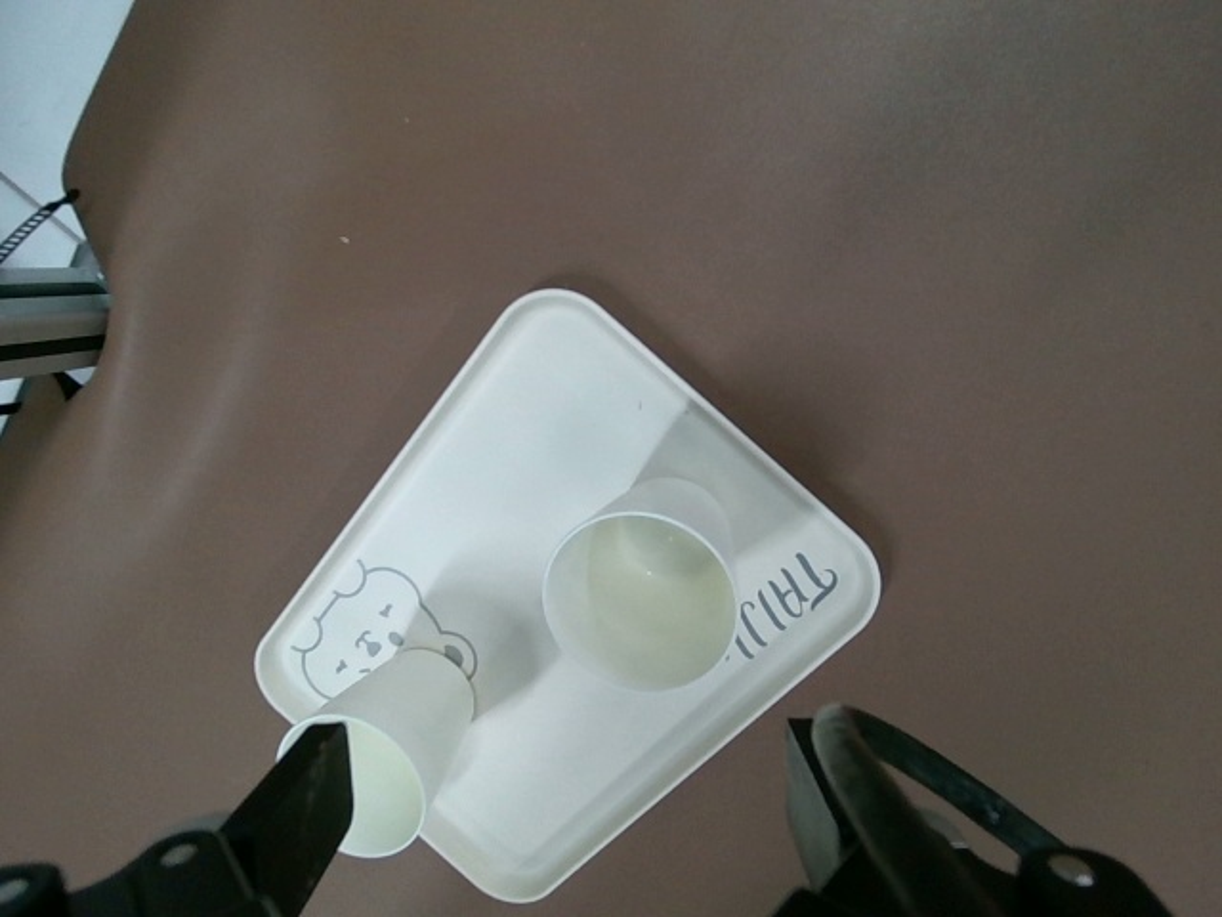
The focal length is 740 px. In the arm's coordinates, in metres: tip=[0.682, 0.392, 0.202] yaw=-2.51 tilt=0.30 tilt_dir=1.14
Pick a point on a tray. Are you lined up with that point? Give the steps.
Tray: pixel (562, 411)
Going straight down, the gripper lands at: (685, 501)
Offset right in the image ≈ -0.064 m
Offset up in the image ≈ 0.032 m
Image right, in the arm's axes = (cos(yaw), sin(yaw)) = (cos(-2.51), sin(-2.51)) = (-0.807, -0.590)
Image up, in the arm's axes = (-sin(yaw), cos(yaw)) = (0.590, -0.807)
Move = offset right × image right + offset up × image up = -0.064 × (-0.807, -0.590) + 0.032 × (0.590, -0.807) = (0.071, 0.012) m
Target = tip + move = (0.682, 0.392) + (0.071, 0.012) = (0.753, 0.404) m
Length of the move = √(0.071² + 0.012²) = 0.072 m
Lined up (within 0.02 m)? 0.072 ≥ 0.02, so no
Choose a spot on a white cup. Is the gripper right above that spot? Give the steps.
White cup: pixel (638, 583)
Going straight down, the gripper lands at: (685, 501)
Offset right in the image ≈ -0.023 m
Offset up in the image ≈ -0.047 m
Image right, in the arm's axes = (cos(yaw), sin(yaw)) = (cos(-2.51), sin(-2.51)) = (-0.807, -0.590)
Image up, in the arm's axes = (-sin(yaw), cos(yaw)) = (0.590, -0.807)
Move = offset right × image right + offset up × image up = -0.023 × (-0.807, -0.590) + (-0.047) × (0.590, -0.807) = (-0.009, 0.051) m
Target = tip + move = (0.682, 0.392) + (-0.009, 0.051) = (0.673, 0.443) m
Length of the move = √((-0.009)² + 0.051²) = 0.052 m
Lined up (within 0.02 m)? 0.052 ≥ 0.02, so no
